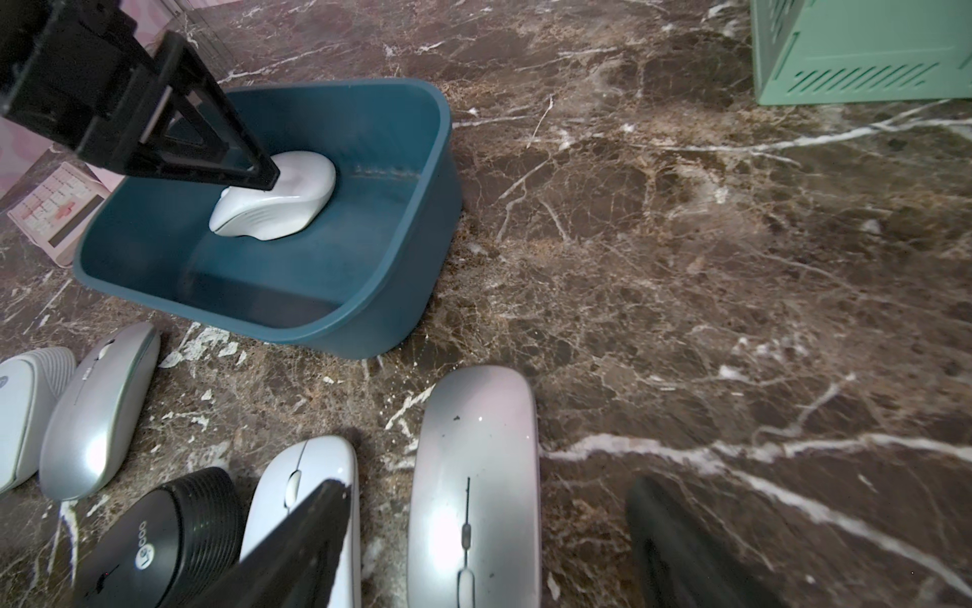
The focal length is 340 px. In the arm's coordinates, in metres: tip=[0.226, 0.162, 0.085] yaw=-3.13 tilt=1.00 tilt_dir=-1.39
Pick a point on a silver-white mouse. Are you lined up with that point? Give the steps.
Silver-white mouse: pixel (474, 516)
Spot straight below the gripper: (516, 503)
Error right in the picture ≈ -0.017 m
Error up in the picture ≈ -0.005 m
Picture right, in the arm's axes = (cos(yaw), sin(yaw)) = (cos(-3.13), sin(-3.13)) = (-1.000, -0.012)
Picture up, in the arm's axes = (-sin(yaw), cos(yaw)) = (0.012, -1.000)
Move = error right × picture right + error up × picture up = -0.017 × (-1.000, -0.012) + (-0.005) × (0.012, -1.000) = (0.017, 0.005) m
Goal = tip + move = (0.226, 0.162) + (0.017, 0.005) = (0.243, 0.167) m
Length of the move = √(0.017² + 0.005²) = 0.018 m
Lined up (within 0.02 m)? 0.018 < 0.02, so yes
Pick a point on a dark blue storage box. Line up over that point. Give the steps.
Dark blue storage box: pixel (332, 288)
Spot straight below the gripper: (516, 503)
Error right in the picture ≈ -0.128 m
Error up in the picture ≈ 0.123 m
Picture right, in the arm's axes = (cos(yaw), sin(yaw)) = (cos(-3.13), sin(-3.13)) = (-1.000, -0.012)
Picture up, in the arm's axes = (-sin(yaw), cos(yaw)) = (0.012, -1.000)
Move = error right × picture right + error up × picture up = -0.128 × (-1.000, -0.012) + 0.123 × (0.012, -1.000) = (0.129, -0.121) m
Goal = tip + move = (0.226, 0.162) + (0.129, -0.121) = (0.355, 0.041) m
Length of the move = √(0.129² + (-0.121)²) = 0.177 m
Lined up already (within 0.02 m)? 0.177 ≥ 0.02, so no
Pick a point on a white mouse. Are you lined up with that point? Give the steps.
White mouse: pixel (258, 214)
Spot straight below the gripper: (516, 503)
Error right in the picture ≈ -0.189 m
Error up in the picture ≈ 0.179 m
Picture right, in the arm's axes = (cos(yaw), sin(yaw)) = (cos(-3.13), sin(-3.13)) = (-1.000, -0.012)
Picture up, in the arm's axes = (-sin(yaw), cos(yaw)) = (0.012, -1.000)
Move = error right × picture right + error up × picture up = -0.189 × (-1.000, -0.012) + 0.179 × (0.012, -1.000) = (0.191, -0.177) m
Goal = tip + move = (0.226, 0.162) + (0.191, -0.177) = (0.417, -0.015) m
Length of the move = √(0.191² + (-0.177)²) = 0.260 m
Lined up (within 0.02 m)? 0.260 ≥ 0.02, so no
